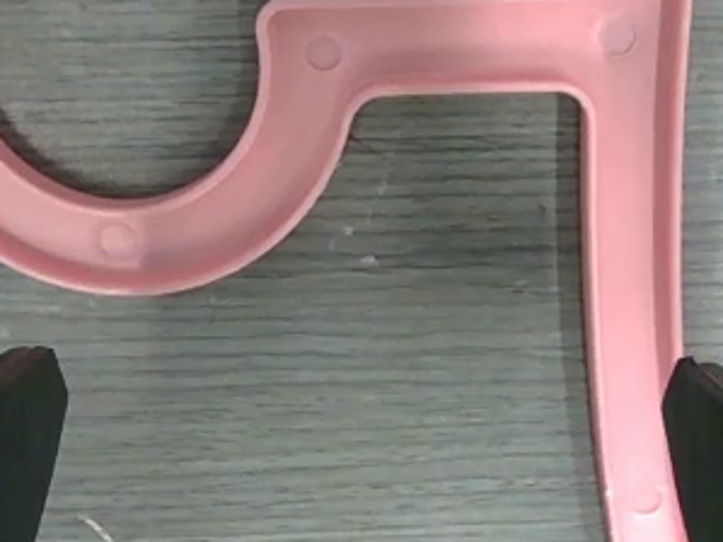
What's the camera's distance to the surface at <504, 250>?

18.2 centimeters

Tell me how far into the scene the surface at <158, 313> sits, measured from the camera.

18.7 centimeters

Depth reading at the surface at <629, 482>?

19.3 centimeters

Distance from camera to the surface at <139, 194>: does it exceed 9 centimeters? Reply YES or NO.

YES

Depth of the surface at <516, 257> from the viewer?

18.2 centimeters

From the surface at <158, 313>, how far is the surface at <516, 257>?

6.4 centimeters

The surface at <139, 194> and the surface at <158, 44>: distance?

2.6 centimeters

